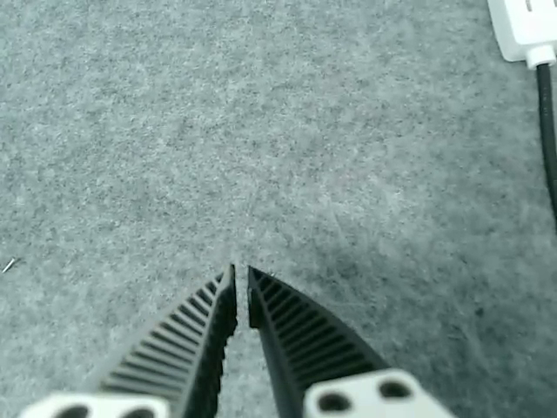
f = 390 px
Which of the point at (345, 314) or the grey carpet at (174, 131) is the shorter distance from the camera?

the point at (345, 314)

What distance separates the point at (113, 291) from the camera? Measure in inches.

6.4 in

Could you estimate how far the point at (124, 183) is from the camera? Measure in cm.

17.2 cm

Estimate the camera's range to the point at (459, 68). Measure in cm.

16.5 cm

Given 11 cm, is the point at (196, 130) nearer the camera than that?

no

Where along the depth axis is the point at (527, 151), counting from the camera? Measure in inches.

6.1 in

